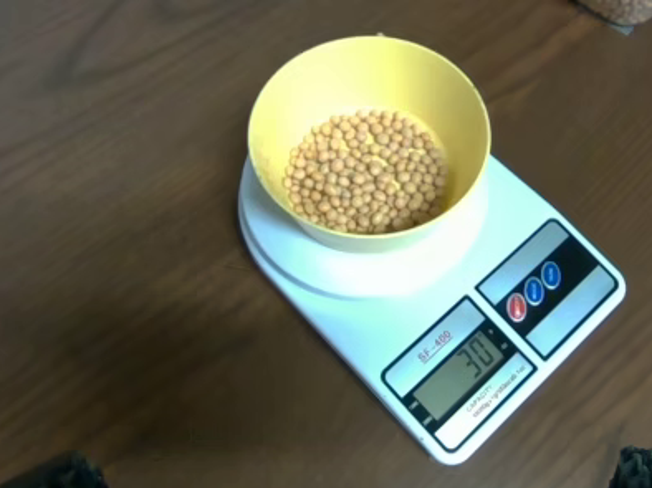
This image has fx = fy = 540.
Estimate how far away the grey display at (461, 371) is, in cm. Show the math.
True span ≈ 5.1 cm
Edge pixels: (423, 406), (492, 344)
Apparent span = √((492 - 423)² + (406 - 344)²) = 93 px
Distance from the camera = focal length · true span / apparent span = 540 · 5.1 / 93 = 29.6 cm
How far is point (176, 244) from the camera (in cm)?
33.3
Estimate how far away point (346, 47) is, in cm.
28.2
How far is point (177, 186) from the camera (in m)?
0.349
